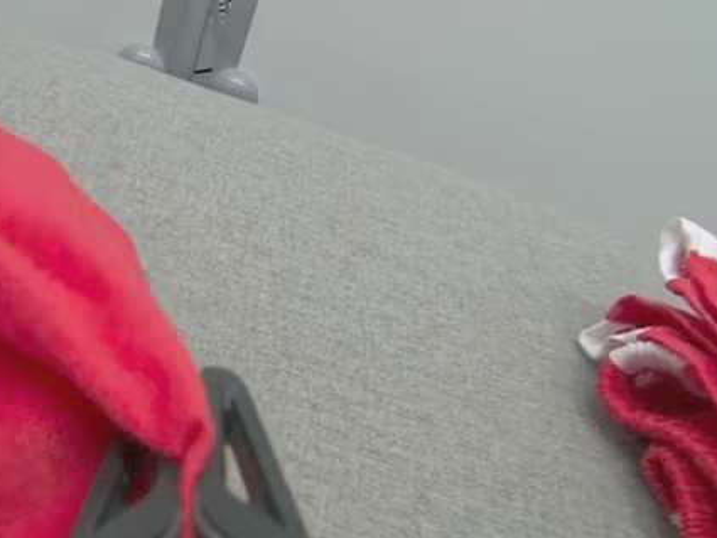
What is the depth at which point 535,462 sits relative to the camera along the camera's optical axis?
226mm

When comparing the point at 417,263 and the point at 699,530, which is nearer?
the point at 699,530

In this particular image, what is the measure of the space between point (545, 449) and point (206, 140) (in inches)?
6.23

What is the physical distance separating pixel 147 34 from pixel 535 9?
0.896 ft

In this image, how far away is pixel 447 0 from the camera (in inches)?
24.06

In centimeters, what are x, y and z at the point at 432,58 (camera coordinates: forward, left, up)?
(63.6, -4.9, 15.1)

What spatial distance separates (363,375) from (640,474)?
78 millimetres

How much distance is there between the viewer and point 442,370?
0.791 feet

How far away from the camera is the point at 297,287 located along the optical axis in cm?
24.5

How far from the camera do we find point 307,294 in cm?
24.5

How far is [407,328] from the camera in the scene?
0.823 feet

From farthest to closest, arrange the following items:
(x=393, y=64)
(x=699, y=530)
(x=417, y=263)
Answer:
(x=393, y=64) > (x=417, y=263) > (x=699, y=530)

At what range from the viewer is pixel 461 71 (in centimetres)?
64.1

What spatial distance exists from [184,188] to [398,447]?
0.364 feet

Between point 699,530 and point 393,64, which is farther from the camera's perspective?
point 393,64

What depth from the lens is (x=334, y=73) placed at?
0.645 metres

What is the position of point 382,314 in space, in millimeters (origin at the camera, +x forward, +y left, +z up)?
(252, -6, -13)

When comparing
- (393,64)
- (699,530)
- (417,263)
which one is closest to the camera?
(699,530)

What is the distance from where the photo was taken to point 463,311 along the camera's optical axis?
272mm

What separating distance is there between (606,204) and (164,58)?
14.03 inches

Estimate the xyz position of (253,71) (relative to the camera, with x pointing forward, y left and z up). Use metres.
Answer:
(0.647, 0.082, 0.151)

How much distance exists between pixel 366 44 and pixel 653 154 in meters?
0.224

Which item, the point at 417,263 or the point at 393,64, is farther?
the point at 393,64
